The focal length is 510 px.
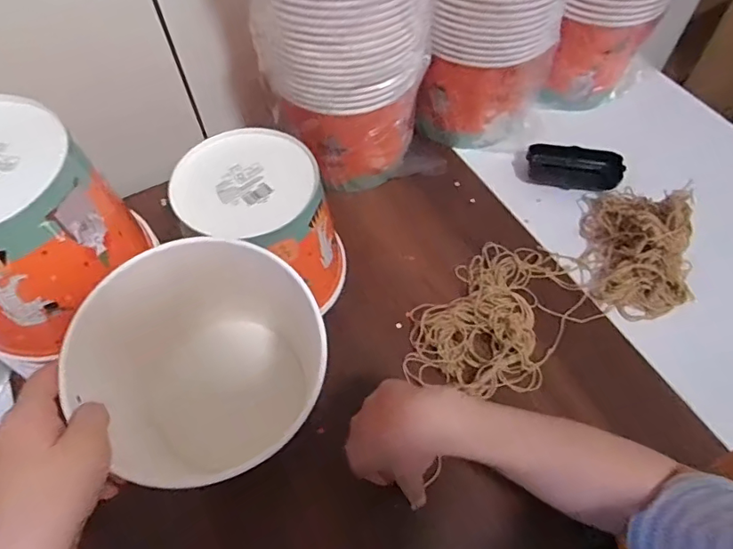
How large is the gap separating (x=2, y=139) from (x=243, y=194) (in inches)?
6.91

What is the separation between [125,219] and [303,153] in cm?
16.3

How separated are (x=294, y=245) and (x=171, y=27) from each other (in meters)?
0.274

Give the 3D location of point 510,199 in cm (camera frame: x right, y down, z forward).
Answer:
(17.7, -9.2, 63.4)

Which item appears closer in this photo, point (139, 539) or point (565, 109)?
point (139, 539)

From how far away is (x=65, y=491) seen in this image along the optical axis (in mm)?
266

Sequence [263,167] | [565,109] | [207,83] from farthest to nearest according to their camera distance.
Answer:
[565,109]
[207,83]
[263,167]

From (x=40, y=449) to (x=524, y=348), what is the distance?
404 mm

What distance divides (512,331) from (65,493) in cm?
39.3

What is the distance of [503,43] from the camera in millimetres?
530

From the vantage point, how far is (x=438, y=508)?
0.445 meters

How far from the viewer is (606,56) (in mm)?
635

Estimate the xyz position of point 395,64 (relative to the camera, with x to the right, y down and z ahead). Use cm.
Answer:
(2.7, -19.5, 48.2)

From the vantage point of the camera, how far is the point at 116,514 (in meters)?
0.385

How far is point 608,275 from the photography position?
0.539 meters

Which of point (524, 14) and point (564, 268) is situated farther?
point (564, 268)

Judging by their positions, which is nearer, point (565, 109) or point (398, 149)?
point (398, 149)

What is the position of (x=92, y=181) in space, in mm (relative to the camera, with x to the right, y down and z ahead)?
(-195, -66, 364)

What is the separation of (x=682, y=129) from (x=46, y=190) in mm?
835

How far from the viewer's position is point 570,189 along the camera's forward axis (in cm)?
62.6

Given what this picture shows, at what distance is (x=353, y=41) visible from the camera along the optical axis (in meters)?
0.434

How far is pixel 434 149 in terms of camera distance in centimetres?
65.7

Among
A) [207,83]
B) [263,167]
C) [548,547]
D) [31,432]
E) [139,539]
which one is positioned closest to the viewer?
[31,432]
